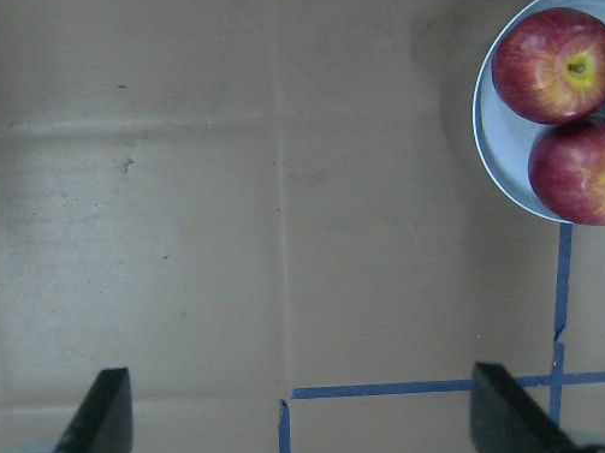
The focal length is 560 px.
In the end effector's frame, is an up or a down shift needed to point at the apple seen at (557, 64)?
up
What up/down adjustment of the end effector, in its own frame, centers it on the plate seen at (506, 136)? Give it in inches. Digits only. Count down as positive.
-2.5
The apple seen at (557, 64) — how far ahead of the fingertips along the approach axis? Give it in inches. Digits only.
8.5
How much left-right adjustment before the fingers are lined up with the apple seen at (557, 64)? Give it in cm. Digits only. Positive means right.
+18.1
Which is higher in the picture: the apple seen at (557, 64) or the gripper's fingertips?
the apple seen at (557, 64)
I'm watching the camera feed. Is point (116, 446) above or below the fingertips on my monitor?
below
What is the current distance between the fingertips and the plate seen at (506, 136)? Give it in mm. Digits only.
341
